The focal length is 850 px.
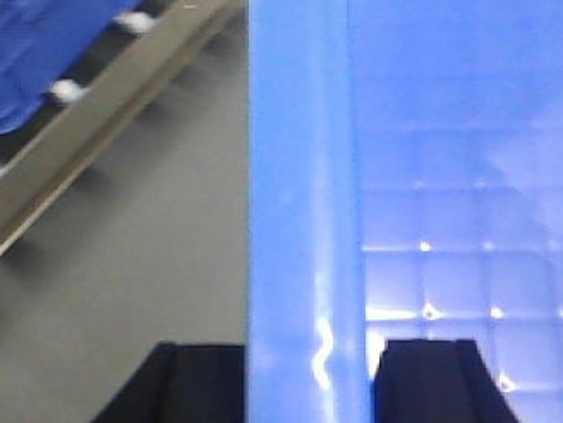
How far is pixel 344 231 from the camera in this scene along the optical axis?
0.141 m

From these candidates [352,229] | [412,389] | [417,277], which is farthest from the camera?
[417,277]

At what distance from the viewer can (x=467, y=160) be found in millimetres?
292

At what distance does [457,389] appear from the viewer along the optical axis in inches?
3.94

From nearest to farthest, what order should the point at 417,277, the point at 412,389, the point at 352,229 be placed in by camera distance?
the point at 412,389 → the point at 352,229 → the point at 417,277

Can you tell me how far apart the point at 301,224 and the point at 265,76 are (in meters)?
0.034

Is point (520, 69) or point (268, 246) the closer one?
point (268, 246)

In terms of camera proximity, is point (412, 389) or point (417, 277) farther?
point (417, 277)

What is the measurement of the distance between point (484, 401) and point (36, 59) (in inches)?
41.31

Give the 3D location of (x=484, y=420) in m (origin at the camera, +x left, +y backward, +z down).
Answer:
(-0.022, -0.095, 0.023)

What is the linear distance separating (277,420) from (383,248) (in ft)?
0.599

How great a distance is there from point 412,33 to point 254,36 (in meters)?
0.157

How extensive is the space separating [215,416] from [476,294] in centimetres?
18.9

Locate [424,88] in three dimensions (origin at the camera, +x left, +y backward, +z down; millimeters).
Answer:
(-52, -302, -44)

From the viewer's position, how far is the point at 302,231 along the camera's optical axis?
140 millimetres

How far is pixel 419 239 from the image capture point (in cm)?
28.4

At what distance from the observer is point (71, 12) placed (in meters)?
1.081

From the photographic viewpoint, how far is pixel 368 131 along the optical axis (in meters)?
0.297

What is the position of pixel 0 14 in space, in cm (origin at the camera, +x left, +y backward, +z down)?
(32.4, -98.6, -22.8)

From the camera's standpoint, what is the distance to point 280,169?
0.488 ft

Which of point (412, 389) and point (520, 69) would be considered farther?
point (520, 69)

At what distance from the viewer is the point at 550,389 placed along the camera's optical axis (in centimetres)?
26.4
